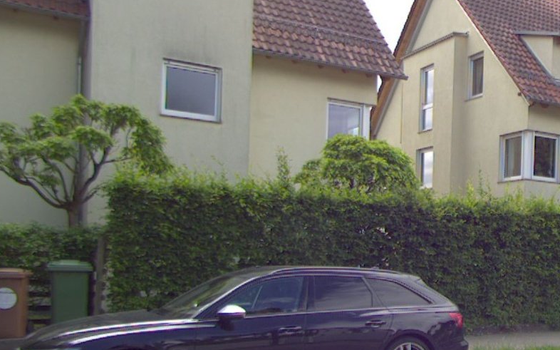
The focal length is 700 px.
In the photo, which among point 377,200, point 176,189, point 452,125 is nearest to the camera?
point 176,189

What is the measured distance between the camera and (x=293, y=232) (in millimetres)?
12020

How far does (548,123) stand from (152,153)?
43.4ft

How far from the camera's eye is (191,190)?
11.5 meters

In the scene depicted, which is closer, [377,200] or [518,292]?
[377,200]

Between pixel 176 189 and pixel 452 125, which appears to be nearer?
pixel 176 189

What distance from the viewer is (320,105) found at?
17750mm

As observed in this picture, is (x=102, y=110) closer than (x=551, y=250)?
Yes

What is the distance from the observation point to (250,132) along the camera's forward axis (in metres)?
17.1

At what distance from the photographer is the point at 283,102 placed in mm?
17436

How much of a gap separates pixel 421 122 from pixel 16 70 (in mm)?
13492

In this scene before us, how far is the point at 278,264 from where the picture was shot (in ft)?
39.0

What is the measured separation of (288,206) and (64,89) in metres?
4.15

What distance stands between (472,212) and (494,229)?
0.97 meters

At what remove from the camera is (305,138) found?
17.6 metres

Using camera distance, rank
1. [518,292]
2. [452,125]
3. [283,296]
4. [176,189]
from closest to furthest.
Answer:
[283,296] < [176,189] < [518,292] < [452,125]

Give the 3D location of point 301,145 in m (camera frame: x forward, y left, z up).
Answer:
(17.51, -0.56, 0.68)

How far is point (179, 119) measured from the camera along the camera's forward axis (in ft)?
51.2

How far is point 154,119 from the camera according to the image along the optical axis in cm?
1541

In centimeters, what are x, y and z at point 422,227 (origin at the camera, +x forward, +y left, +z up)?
(1282, -260, -91)

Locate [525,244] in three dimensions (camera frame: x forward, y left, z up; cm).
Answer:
(1357, -491, -129)

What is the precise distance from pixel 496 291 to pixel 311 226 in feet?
13.7

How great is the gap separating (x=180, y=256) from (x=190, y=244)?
232mm
